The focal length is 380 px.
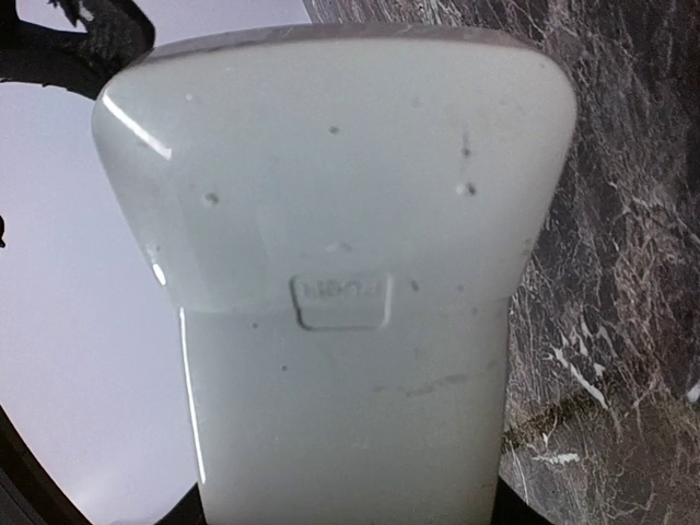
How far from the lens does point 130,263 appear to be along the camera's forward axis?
527mm

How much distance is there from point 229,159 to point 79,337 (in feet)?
2.27

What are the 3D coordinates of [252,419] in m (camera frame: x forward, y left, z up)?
(0.055, 0.014, -0.025)

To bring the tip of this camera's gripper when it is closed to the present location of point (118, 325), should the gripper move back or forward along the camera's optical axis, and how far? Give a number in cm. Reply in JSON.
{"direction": "forward", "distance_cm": 45.6}

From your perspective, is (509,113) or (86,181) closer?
(509,113)

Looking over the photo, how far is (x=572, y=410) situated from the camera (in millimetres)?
138

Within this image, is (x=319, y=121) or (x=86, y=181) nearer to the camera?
(x=319, y=121)

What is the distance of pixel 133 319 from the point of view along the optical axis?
1.796ft

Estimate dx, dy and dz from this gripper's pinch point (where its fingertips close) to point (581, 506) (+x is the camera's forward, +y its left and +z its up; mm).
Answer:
(51, -127, -77)

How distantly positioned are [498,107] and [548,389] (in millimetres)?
166

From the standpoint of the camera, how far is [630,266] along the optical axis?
0.260 feet

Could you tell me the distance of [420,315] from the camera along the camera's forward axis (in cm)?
5.6

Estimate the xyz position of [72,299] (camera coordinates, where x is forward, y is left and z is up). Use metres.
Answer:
(0.533, 0.464, -0.061)

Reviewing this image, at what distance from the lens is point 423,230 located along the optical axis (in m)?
0.05

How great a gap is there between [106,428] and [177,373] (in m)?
0.24

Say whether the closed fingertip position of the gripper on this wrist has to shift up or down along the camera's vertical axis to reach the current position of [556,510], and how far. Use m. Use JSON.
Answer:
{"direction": "down", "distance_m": 0.111}

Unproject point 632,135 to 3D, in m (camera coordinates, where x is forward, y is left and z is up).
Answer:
(0.063, -0.065, 0.029)

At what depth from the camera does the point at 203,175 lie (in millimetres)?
48

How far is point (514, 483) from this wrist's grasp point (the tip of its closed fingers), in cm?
29.4

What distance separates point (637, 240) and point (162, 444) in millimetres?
760

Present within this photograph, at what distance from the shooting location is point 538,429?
0.620 feet

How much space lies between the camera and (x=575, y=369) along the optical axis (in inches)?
4.99

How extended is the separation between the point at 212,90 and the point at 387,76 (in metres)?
0.02

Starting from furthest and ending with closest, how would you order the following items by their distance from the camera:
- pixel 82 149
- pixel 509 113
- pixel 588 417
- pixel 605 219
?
1. pixel 82 149
2. pixel 588 417
3. pixel 605 219
4. pixel 509 113

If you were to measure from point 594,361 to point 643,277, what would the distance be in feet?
0.17

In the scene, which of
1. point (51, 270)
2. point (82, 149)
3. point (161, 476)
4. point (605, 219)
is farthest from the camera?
point (161, 476)

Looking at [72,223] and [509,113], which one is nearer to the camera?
[509,113]
